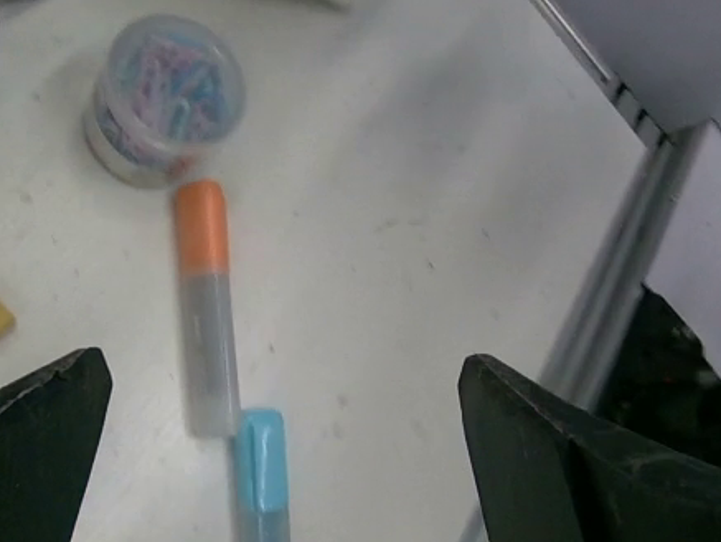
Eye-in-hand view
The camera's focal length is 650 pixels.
The camera's distance to the spot at (350, 260) comes out to 35.1 centimetres.
As the crow flies, the spot at (122, 228) to the spot at (188, 83) is 7.2 centimetres.
The bench @ (449, 189) and the orange pen @ (200, 304) differ in depth, and the closer of them is the orange pen.
When the spot at (205, 417) and the spot at (406, 99) are compared by camera distance, the farther is the spot at (406, 99).
